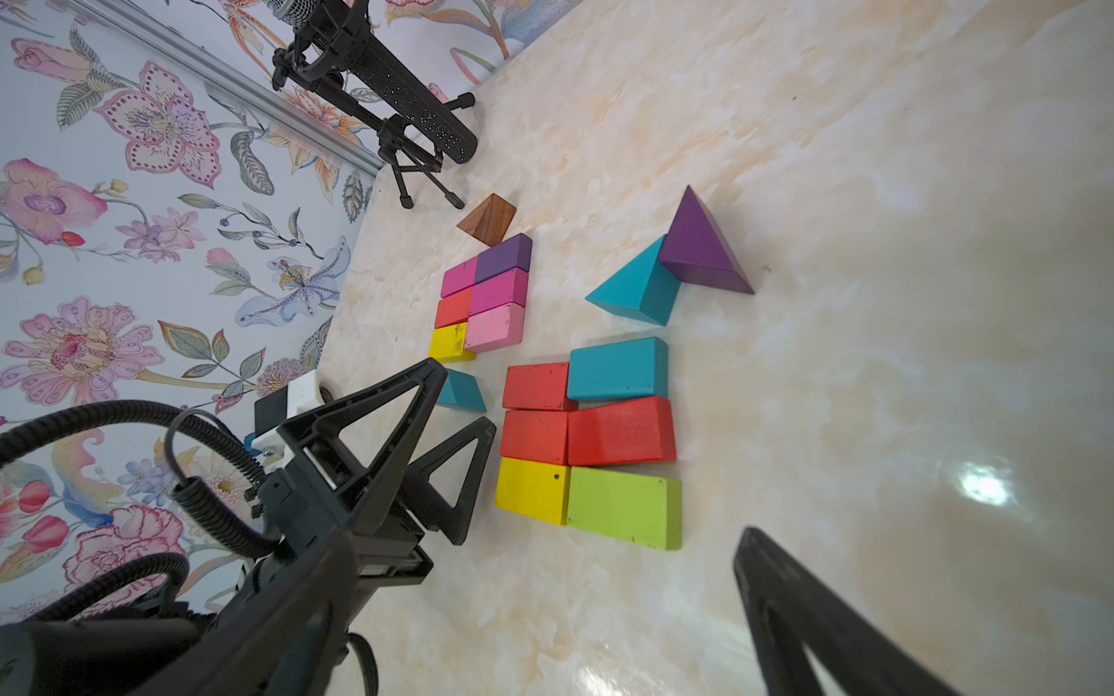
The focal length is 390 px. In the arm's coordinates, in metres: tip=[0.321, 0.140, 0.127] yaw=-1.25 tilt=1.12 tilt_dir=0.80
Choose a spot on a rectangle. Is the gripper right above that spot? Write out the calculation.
Rectangle: at (624, 506)
Spot straight below the gripper: (730, 550)
Offset right in the image ≈ -0.043 m
Offset up in the image ≈ 0.017 m
Image right, in the arm's axes = (cos(yaw), sin(yaw)) = (cos(-1.25), sin(-1.25)) = (0.315, -0.949)
Image up, in the arm's axes = (-sin(yaw), cos(yaw)) = (0.949, 0.315)
Move = offset right · image right + offset up · image up = -0.043 · (0.315, -0.949) + 0.017 · (0.949, 0.315) = (0.003, 0.046) m
Target = tip + move = (0.321, 0.140) + (0.003, 0.046) = (0.324, 0.186) m
Distance to move = √(0.003² + 0.046²) = 0.046 m
Lined up (within 0.02 m)? 0.046 ≥ 0.02, so no
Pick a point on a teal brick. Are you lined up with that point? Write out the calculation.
Teal brick: at (617, 370)
Spot straight below the gripper: (730, 550)
Offset right in the image ≈ -0.040 m
Offset up in the image ≈ 0.084 m
Image right, in the arm's axes = (cos(yaw), sin(yaw)) = (cos(-1.25), sin(-1.25)) = (0.315, -0.949)
Image up, in the arm's axes = (-sin(yaw), cos(yaw)) = (0.949, 0.315)
Move = offset right · image right + offset up · image up = -0.040 · (0.315, -0.949) + 0.084 · (0.949, 0.315) = (0.067, 0.064) m
Target = tip + move = (0.321, 0.140) + (0.067, 0.064) = (0.388, 0.204) m
Distance to move = √(0.067² + 0.064²) = 0.093 m
Lined up (within 0.02 m)? 0.093 ≥ 0.02, so no
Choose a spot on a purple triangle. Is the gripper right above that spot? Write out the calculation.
Purple triangle: at (698, 257)
Spot straight below the gripper: (730, 550)
Offset right in the image ≈ 0.021 m, after correcting for the viewing angle (in raw pixels, the point is left of the landing spot)
Offset up in the image ≈ 0.120 m
Image right, in the arm's axes = (cos(yaw), sin(yaw)) = (cos(-1.25), sin(-1.25)) = (0.315, -0.949)
Image up, in the arm's axes = (-sin(yaw), cos(yaw)) = (0.949, 0.315)
Move = offset right · image right + offset up · image up = 0.021 · (0.315, -0.949) + 0.120 · (0.949, 0.315) = (0.120, 0.018) m
Target = tip + move = (0.321, 0.140) + (0.120, 0.018) = (0.441, 0.158) m
Distance to move = √(0.120² + 0.018²) = 0.121 m
Lined up (within 0.02 m)? 0.121 ≥ 0.02, so no
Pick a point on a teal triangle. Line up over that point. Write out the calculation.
Teal triangle: at (636, 293)
Spot straight below the gripper: (730, 550)
Offset right in the image ≈ -0.014 m
Offset up in the image ≈ 0.114 m
Image right, in the arm's axes = (cos(yaw), sin(yaw)) = (cos(-1.25), sin(-1.25)) = (0.315, -0.949)
Image up, in the arm's axes = (-sin(yaw), cos(yaw)) = (0.949, 0.315)
Move = offset right · image right + offset up · image up = -0.014 · (0.315, -0.949) + 0.114 · (0.949, 0.315) = (0.104, 0.049) m
Target = tip + move = (0.321, 0.140) + (0.104, 0.049) = (0.425, 0.189) m
Distance to move = √(0.104² + 0.049²) = 0.115 m
Lined up before the move (within 0.02 m)? 0.115 ≥ 0.02, so no
